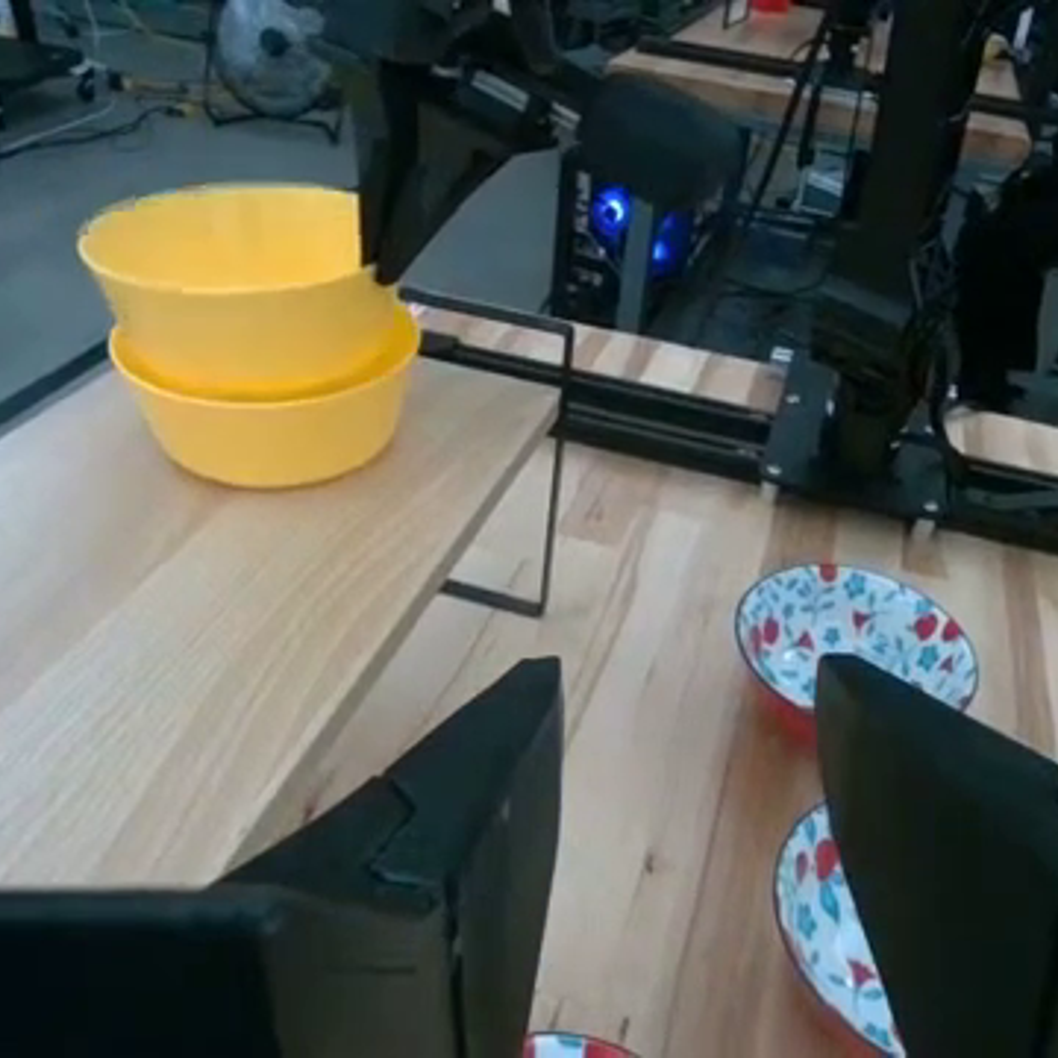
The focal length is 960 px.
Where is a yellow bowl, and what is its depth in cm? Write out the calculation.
Position in the image: (248, 307)
Edge pixels: (104, 292), (395, 292)
Span in the image = 395 - 104 = 291 px
Actual span ≈ 10.2 cm
Depth = focal length · actual span / span in the image = 960 · 10.2 / 291 = 33.6 cm
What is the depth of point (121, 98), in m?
3.917
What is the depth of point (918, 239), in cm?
53.3
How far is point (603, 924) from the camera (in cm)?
40.1
